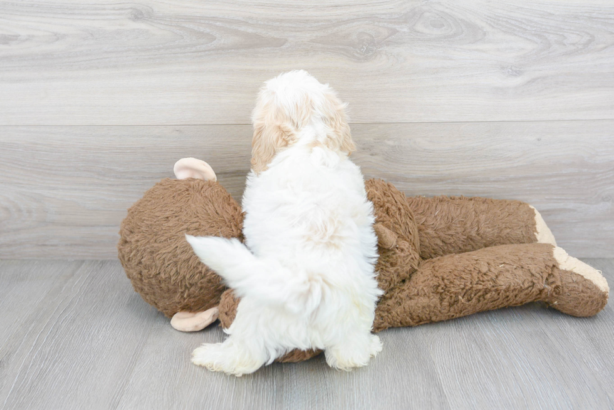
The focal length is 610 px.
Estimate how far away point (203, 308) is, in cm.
75.6
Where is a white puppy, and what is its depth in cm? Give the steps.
Pixel: (299, 238)
Opposite edges: (292, 348), (307, 73)
Size in the image = sqrt((307 - 292)^2 + (348 - 73)^2) = 275 px
True size: about 29.9 cm
Distance from the camera = focal length * true size / size in the image = 610 * 29.9 / 275 = 66.3 cm
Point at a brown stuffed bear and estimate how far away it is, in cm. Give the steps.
Pixel: (407, 263)
Opposite edges: (118, 245), (606, 282)
Size in the image = sqrt((606 - 118)^2 + (282 - 245)^2) = 489 px
True size: about 60.1 cm
Distance from the camera = focal length * true size / size in the image = 610 * 60.1 / 489 = 75.0 cm
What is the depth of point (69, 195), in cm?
89.2
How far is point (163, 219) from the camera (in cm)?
73.9
